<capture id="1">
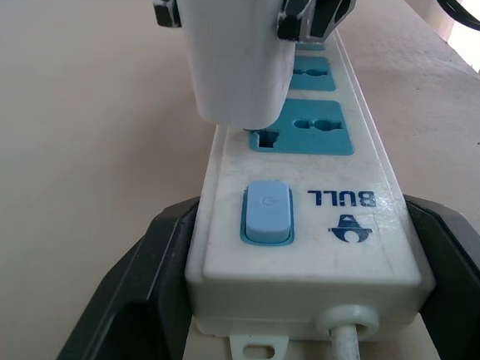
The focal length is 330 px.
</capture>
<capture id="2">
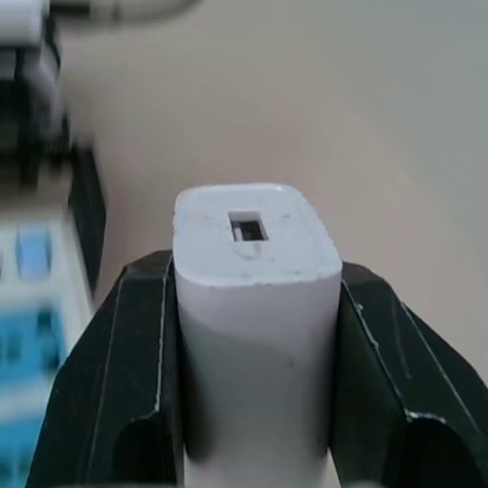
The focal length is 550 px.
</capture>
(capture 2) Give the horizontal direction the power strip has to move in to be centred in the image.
right
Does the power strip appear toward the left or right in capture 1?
right
